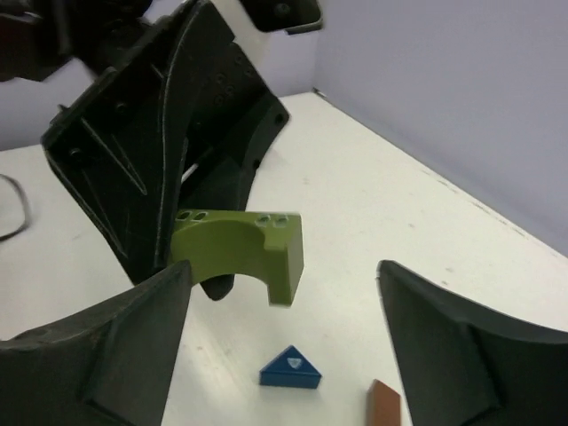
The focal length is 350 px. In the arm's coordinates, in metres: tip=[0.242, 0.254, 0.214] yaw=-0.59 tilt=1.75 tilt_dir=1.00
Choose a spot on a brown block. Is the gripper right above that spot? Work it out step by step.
Brown block: pixel (383, 401)
Spot straight below the gripper: (287, 260)
Error right in the picture ≈ 0.106 m
Error up in the picture ≈ 0.025 m (measured parallel to the ground, though from here the point appears below the landing spot)
Picture right, in the arm's axes = (cos(yaw), sin(yaw)) = (cos(-0.59), sin(-0.59)) = (0.831, -0.556)
Picture up, in the arm's axes = (-sin(yaw), cos(yaw)) = (0.556, 0.831)
Move = error right × picture right + error up × picture up = 0.106 × (0.831, -0.556) + 0.025 × (0.556, 0.831) = (0.102, -0.038) m
Goal = tip + move = (0.242, 0.254) + (0.102, -0.038) = (0.344, 0.216) m
Length of the move = √(0.102² + (-0.038)²) = 0.109 m
Lined up (within 0.02 m)? 0.109 ≥ 0.02, so no
